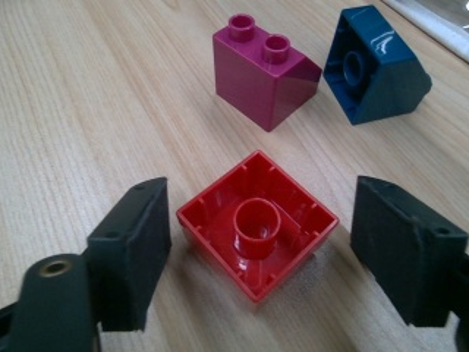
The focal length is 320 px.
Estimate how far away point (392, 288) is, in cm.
7.2
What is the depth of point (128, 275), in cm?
6.0
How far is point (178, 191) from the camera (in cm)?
11.5
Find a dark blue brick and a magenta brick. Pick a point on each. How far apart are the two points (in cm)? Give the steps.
Dark blue brick: at (373, 66), depth ~ 11.5 cm
Magenta brick: at (258, 72), depth ~ 10.9 cm
Offset across the image ~ 4.2 cm
Depth offset = 11.5 - 10.9 = 0.6 cm
Straight-line distance = sqrt(offset across the image**2 + depth offset**2) = sqrt(4.2**2 + 0.6**2) = 4.2 cm
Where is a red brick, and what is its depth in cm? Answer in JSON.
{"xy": [258, 226], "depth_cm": 9.8}
